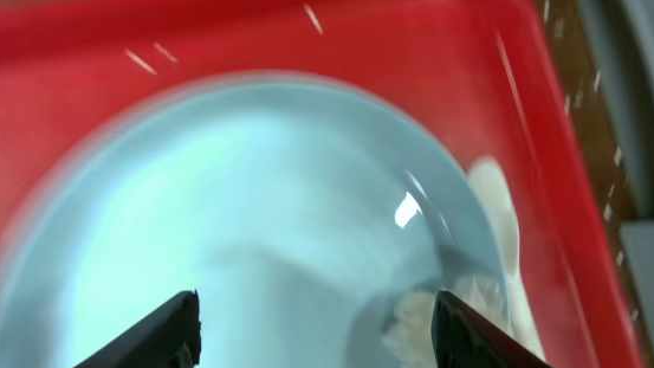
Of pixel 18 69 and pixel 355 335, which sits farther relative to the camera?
pixel 355 335

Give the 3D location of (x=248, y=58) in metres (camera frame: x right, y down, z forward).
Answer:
(-0.033, -0.053, 0.162)

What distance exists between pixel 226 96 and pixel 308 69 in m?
0.039

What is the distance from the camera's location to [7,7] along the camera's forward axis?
133 millimetres

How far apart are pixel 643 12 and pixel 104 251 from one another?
263 millimetres

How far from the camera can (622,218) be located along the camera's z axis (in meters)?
0.235

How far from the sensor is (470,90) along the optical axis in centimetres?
20.3

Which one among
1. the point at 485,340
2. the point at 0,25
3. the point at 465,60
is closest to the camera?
the point at 485,340

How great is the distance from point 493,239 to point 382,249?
5.2 cm

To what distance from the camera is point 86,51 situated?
137 millimetres

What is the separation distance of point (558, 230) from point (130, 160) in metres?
0.217

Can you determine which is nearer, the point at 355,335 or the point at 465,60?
the point at 355,335

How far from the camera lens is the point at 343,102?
0.570ft

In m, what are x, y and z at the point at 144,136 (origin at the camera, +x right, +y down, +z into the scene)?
(-0.070, -0.018, 0.144)

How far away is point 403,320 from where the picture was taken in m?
0.179

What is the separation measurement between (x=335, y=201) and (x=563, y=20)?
0.183m

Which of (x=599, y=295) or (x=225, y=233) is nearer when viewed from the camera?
(x=225, y=233)

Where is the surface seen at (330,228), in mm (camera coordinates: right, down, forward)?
(1, 20, 170)

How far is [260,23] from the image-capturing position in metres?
0.161

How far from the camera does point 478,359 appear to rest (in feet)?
0.232

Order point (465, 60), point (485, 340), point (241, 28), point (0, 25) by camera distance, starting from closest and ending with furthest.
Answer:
1. point (485, 340)
2. point (0, 25)
3. point (241, 28)
4. point (465, 60)

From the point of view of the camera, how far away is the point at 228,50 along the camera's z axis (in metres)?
0.159
